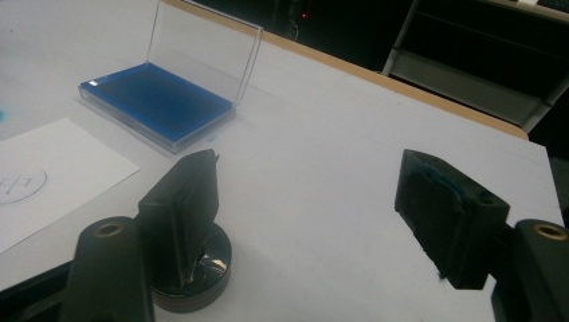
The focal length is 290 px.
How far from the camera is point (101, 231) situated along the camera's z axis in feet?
0.206

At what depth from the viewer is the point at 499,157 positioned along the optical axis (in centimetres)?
35.2

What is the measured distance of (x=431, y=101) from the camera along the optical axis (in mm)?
456

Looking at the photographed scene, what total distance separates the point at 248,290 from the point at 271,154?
0.439ft

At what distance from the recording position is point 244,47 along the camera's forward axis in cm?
30.7

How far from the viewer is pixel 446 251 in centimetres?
7.5

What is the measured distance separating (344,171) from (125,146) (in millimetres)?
202

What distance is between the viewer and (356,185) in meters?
0.270

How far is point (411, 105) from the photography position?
416 millimetres

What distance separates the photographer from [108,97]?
286 millimetres

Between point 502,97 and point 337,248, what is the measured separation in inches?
63.52

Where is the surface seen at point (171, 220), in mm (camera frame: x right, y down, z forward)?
(-26, 14, 67)

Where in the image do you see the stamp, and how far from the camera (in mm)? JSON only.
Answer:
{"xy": [216, 263], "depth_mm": 167}

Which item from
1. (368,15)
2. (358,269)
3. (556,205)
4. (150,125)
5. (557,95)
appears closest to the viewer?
(358,269)

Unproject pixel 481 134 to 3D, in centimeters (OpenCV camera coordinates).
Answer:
(26.4, -3.5, 38.7)

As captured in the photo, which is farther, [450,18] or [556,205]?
[450,18]

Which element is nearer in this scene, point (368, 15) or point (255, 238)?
point (255, 238)

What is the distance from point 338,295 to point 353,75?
0.360 metres
